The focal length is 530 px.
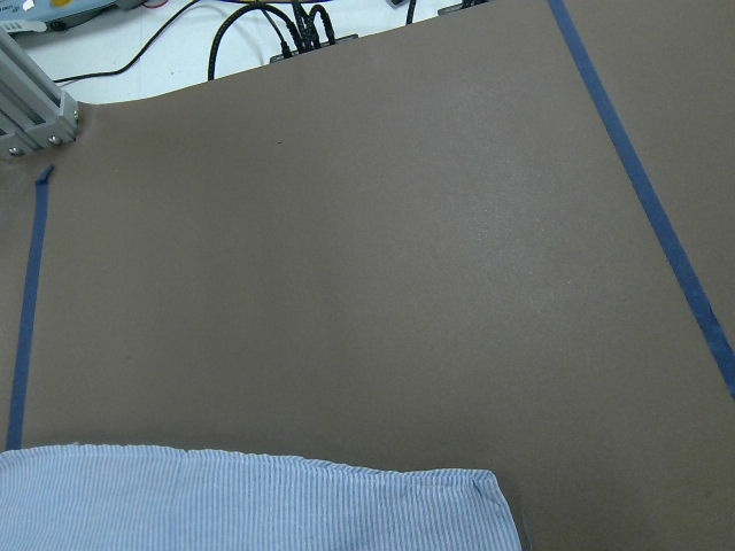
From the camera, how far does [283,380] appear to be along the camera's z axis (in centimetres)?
30.4

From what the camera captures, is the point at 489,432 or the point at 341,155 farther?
the point at 341,155

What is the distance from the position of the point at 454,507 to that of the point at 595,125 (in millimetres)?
245

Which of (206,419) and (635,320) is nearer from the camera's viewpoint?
(635,320)

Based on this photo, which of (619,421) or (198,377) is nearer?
(619,421)

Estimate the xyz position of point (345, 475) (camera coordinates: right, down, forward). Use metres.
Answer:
(-0.012, 0.104, 0.272)

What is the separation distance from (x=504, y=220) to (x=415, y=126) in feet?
0.311

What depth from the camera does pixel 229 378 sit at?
0.310m

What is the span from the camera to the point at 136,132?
1.335ft

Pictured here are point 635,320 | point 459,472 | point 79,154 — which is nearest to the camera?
point 459,472

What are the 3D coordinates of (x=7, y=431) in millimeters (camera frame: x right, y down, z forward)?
(-220, 96, 322)

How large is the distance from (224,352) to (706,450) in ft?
0.845

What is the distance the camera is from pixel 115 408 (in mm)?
315

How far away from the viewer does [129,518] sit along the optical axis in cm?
28.3

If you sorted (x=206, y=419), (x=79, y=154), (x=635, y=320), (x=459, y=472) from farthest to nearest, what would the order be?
1. (x=79, y=154)
2. (x=206, y=419)
3. (x=635, y=320)
4. (x=459, y=472)

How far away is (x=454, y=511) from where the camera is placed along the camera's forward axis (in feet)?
0.832

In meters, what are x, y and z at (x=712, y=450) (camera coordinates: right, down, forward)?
(0.162, 0.084, 0.250)

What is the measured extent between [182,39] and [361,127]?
357 millimetres

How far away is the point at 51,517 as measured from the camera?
291mm

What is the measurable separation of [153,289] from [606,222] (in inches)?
11.16

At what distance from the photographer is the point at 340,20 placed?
57.2cm

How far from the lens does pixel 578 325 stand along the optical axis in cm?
28.6

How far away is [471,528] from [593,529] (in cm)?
5.6
